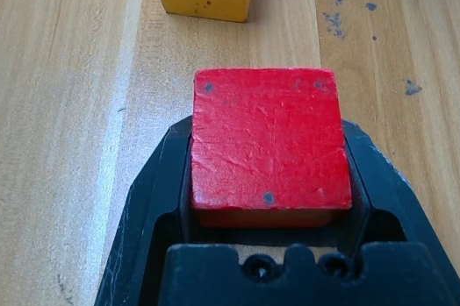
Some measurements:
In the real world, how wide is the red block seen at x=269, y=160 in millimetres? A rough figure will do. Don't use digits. Forty millimetres.
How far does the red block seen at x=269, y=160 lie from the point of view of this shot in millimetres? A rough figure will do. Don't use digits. Eighty-nine millimetres.
